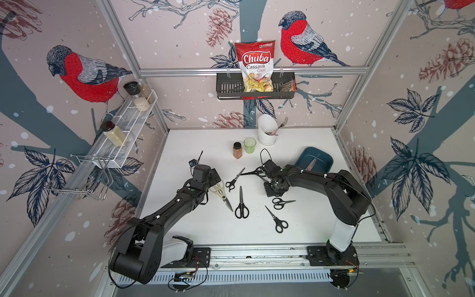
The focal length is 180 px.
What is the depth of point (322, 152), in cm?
104.1
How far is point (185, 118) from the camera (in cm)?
122.8
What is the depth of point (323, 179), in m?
0.547
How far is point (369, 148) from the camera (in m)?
0.975
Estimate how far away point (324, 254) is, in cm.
74.4
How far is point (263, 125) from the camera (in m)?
1.072
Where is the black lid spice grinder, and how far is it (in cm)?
(133, 89), 78.7 cm
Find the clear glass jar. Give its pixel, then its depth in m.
(145, 89), 0.863 m
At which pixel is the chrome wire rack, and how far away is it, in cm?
(93, 177), 69.9 cm
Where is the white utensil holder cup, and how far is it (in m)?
(267, 125), 1.078 m
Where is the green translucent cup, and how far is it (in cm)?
(249, 143), 109.0 cm
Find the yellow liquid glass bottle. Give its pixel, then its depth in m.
(114, 134), 0.673 m
